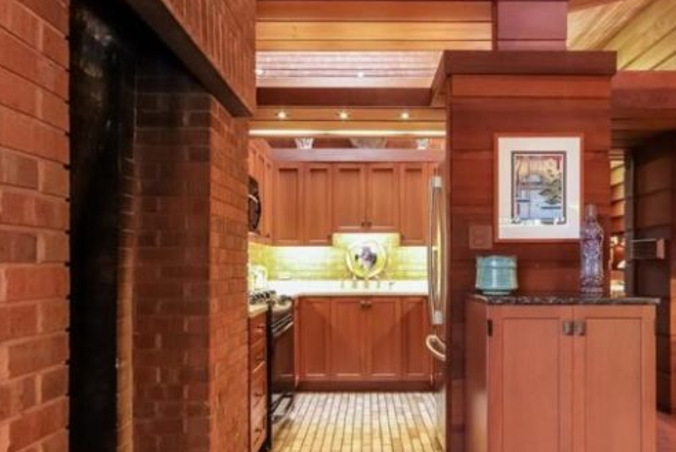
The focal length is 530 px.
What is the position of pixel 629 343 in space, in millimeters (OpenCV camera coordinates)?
(1322, 533, 2308)

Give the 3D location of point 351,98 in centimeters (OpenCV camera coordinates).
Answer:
(10, -86, 372)

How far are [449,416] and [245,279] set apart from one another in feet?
4.55

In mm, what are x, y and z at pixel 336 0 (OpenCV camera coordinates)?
(1, -1426, 3523)

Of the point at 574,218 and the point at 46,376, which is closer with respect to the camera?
the point at 46,376

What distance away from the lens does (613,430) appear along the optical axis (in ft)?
7.45

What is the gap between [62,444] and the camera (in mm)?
1208

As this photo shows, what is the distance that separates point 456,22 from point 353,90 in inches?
32.3

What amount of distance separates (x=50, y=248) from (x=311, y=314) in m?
4.31

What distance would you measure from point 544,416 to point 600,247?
3.26ft

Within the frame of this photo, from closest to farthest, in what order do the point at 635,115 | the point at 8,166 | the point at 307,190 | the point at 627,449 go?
1. the point at 8,166
2. the point at 627,449
3. the point at 635,115
4. the point at 307,190

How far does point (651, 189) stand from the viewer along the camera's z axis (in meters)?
4.76

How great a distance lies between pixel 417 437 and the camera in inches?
149

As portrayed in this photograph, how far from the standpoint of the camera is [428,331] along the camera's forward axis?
536 centimetres

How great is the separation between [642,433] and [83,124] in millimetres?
2620

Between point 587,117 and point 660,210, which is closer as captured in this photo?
point 587,117

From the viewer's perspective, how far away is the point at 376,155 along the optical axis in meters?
5.81

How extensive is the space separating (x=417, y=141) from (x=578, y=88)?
3.42 meters

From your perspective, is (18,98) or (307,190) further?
(307,190)

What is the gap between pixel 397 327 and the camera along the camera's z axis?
5.35m

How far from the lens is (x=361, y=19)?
3.70m

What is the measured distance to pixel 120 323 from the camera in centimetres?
225

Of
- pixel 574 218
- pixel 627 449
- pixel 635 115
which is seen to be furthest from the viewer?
pixel 635 115
